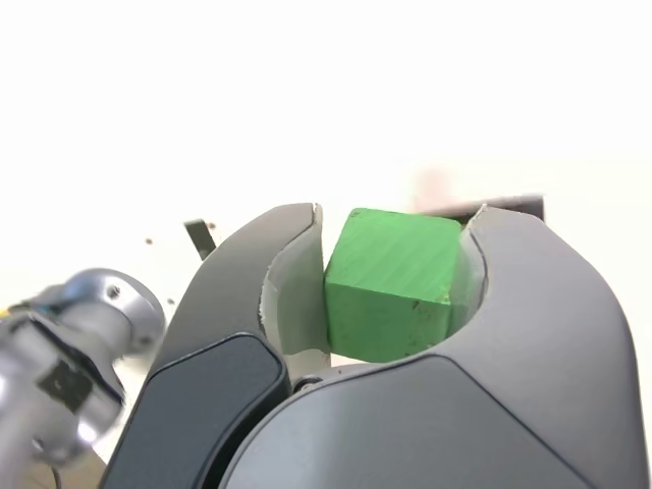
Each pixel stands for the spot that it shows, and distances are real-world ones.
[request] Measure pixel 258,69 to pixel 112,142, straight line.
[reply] 135mm
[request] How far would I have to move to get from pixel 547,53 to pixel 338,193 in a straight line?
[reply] 168mm
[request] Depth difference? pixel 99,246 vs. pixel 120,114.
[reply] 63mm
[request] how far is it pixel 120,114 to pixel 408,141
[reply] 219mm
